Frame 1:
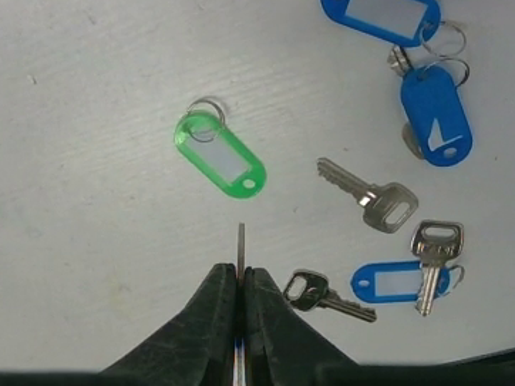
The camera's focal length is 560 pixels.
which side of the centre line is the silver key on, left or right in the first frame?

right

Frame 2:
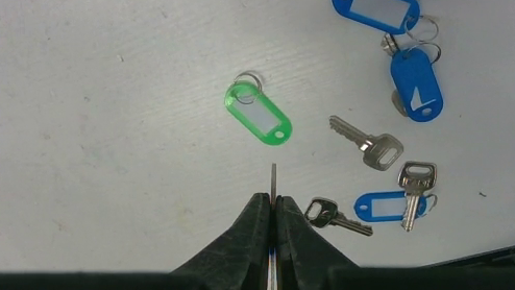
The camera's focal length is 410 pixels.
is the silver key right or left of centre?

right

